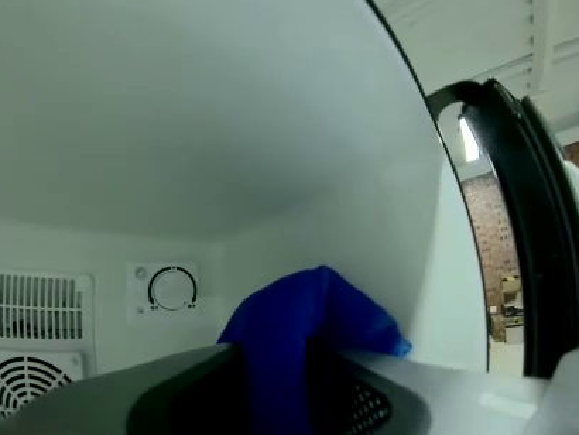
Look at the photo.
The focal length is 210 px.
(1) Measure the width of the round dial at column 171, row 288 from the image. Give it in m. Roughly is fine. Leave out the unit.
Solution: 0.04
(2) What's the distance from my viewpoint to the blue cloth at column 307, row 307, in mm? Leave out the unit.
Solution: 101
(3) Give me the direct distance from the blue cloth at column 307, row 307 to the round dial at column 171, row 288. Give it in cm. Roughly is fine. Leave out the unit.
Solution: 14
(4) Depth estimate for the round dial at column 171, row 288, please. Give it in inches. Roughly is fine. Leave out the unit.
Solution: 7
